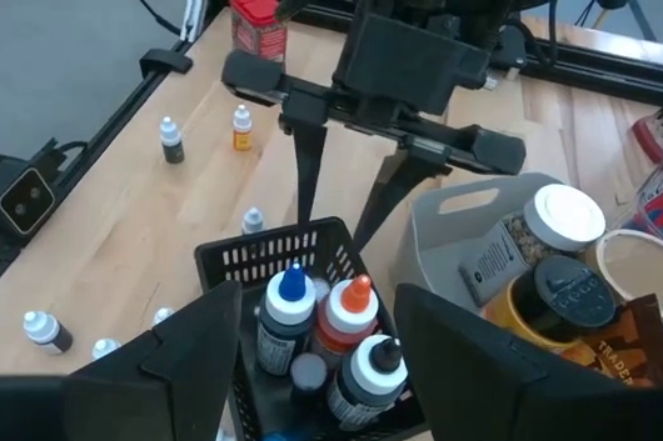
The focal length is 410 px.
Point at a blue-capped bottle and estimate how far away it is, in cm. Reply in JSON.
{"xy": [289, 299], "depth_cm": 22.1}
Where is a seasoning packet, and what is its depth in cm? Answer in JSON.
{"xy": [626, 350], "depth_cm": 20.8}
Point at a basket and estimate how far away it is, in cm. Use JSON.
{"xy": [245, 257], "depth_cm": 31.1}
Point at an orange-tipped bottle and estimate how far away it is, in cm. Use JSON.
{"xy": [348, 307], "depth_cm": 21.8}
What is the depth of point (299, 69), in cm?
51.0
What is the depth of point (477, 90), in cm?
51.4
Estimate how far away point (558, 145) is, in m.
0.464
